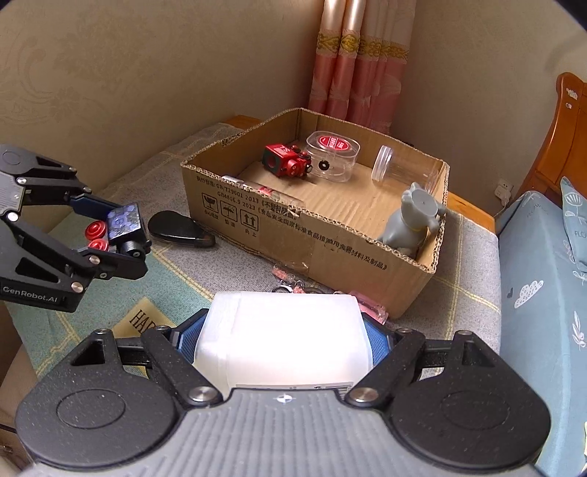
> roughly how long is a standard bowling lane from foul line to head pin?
About 18.3 m (60 ft)
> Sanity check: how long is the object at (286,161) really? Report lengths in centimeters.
6 cm.
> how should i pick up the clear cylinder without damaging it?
Grip it gently around its sides with light force, since it could crack or slip if squeezed hard.
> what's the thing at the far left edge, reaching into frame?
It's a black robot arm with a gripper on the end.
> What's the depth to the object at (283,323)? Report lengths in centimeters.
11 cm.
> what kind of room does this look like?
It looks like a bedroom, with a bed on the right and a curtain at the back.
